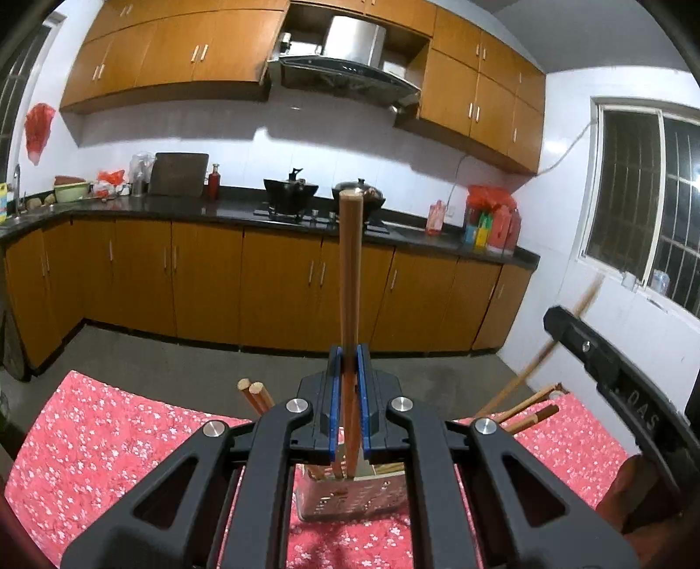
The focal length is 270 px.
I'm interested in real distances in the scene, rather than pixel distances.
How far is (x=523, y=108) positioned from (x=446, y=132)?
29.85 inches

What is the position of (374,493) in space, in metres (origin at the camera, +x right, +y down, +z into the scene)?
(0.025, 0.208, 0.209)

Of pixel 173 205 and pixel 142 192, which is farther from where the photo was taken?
pixel 142 192

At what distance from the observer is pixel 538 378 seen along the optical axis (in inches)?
58.89

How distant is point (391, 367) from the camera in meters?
1.592

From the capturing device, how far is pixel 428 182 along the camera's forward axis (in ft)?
6.091

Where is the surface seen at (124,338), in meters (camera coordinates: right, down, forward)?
(-1.346, 0.326, 1.171)

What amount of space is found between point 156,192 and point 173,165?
0.216 metres

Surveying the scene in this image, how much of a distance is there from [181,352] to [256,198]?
41.80 inches

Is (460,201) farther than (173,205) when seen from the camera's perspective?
Yes

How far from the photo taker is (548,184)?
151.8 cm

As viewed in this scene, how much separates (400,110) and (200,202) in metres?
1.425

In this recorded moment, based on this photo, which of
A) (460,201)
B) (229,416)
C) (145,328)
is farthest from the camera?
(460,201)

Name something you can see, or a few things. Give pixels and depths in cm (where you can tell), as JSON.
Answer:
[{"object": "perforated metal utensil holder", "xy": [350, 499], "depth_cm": 21.0}, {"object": "grey floor", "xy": [131, 350], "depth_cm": 111.8}, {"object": "wooden chopstick", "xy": [350, 272]}, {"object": "red flowered tablecloth", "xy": [110, 438]}]

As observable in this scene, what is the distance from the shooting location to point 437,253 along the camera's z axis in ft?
4.741

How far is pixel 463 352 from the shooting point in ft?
6.203

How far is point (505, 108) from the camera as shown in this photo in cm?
136.9

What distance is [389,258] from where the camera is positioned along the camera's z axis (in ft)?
4.566
